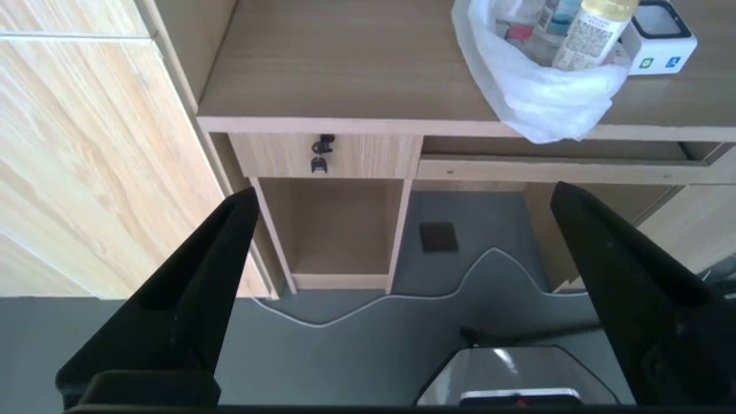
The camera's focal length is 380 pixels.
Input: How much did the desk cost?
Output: Can't tell from the photo.
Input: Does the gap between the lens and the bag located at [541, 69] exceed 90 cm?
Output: nope
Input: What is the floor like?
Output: The floor is plain and grey, with a pale cable running across it.
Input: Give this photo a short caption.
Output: Gripper facing a wooden desk
